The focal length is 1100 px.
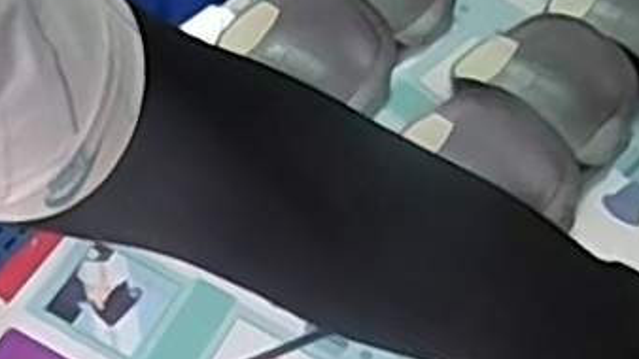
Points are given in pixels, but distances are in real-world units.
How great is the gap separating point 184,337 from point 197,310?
20 mm

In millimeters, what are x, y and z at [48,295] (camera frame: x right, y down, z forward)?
(-180, 77, 726)

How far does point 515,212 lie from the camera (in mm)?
456

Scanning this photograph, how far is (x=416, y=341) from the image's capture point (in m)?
0.466

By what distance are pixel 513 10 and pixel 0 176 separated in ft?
2.187

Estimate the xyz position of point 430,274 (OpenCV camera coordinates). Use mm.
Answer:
(45, 39, 458)

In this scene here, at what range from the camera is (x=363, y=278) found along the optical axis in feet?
1.494

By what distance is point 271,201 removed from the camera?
0.435 m

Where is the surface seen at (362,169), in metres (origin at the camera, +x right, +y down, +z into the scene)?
(0.017, -0.004, 0.433)

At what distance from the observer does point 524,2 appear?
927 mm

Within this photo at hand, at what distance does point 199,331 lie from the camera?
716mm

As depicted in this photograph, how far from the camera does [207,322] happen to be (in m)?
0.720

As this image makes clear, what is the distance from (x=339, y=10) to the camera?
33.48 inches

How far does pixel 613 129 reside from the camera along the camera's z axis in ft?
2.730
